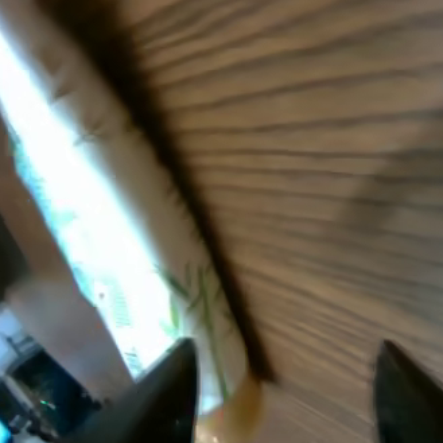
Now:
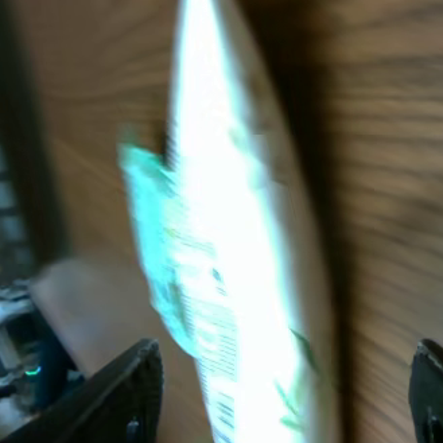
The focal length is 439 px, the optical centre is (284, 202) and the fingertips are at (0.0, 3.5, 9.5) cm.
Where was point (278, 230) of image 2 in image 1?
[104, 177]
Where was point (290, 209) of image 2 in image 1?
[114, 156]
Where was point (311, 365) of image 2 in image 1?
[178, 291]
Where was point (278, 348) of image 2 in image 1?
[151, 288]
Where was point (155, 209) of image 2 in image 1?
[40, 197]
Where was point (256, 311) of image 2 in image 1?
[122, 259]
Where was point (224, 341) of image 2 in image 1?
[114, 297]
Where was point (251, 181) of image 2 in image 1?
[70, 142]
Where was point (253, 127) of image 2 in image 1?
[53, 92]
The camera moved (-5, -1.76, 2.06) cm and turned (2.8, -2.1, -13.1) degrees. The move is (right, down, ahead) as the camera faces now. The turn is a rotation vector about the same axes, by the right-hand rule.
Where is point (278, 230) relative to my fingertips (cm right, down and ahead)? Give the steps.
Same point in image 1: (104, 177)
Lens distortion: small
Without the rotation = (104, 177) rotated by (-2.8, 2.1, 13.1) degrees = (131, 161)
Disparity in x = 131 - 278 = -147 px
Pixels from centre = 131 - 284 = -153 px
Depth = (focal length * move right - pixels from centre * move ahead) / disparity = (439 * (-5) - (-153) * 2.06) / (-147) = (-2195 - (-315.18)) / (-147) = -1879.82 / (-147) = 12.8 cm
Right of the camera = (x - centre x) * depth / focal length = (278 - 284) * 12.8 / 439 = -0.2 cm
Down from the camera = (y - centre y) * depth / focal length = (230 - 202) * 12.8 / 439 = 0.8 cm
Offset = (right, down, depth) - fingertips = (-0.2, 0.8, 12.8) - (0.0, 3.5, 9.5) = (-0.2, -2.7, 3.3) cm
Would closing now pinch that exact spot? no
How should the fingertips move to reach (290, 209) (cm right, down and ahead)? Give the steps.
Same point in image 1: (114, 156)
Lens distortion: small
Without the rotation = (114, 156) rotated by (-2.8, 2.1, 13.1) degrees = (145, 143)
Disparity in x = 145 - 290 = -145 px
Pixels from centre = 145 - 284 = -139 px
Depth = (focal length * move right - pixels from centre * move ahead) / disparity = (439 * (-5) - (-139) * 2.06) / (-145) = (-2195 - (-286.34)) / (-145) = -1908.66 / (-145) = 13.2 cm
Right of the camera = (x - centre x) * depth / focal length = (290 - 284) * 13.2 / 439 = 0.2 cm
Down from the camera = (y - centre y) * depth / focal length = (209 - 202) * 13.2 / 439 = 0.2 cm
Offset = (right, down, depth) - fingertips = (0.2, 0.2, 13.2) - (0.0, 3.5, 9.5) = (0.2, -3.3, 3.7) cm
Would closing now pinch that exact spot? no
